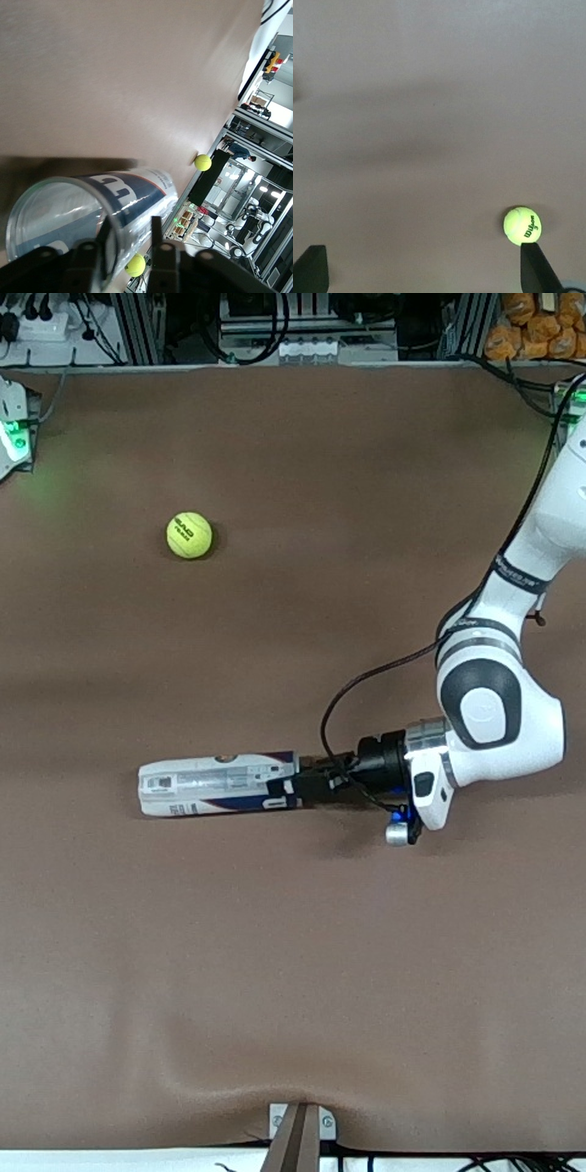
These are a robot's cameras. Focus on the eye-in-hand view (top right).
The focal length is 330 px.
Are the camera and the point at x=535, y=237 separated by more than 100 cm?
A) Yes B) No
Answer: B)
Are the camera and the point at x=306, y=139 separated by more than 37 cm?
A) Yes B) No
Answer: A)
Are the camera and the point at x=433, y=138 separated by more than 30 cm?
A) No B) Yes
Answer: B)
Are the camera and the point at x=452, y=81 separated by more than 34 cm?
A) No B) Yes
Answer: B)
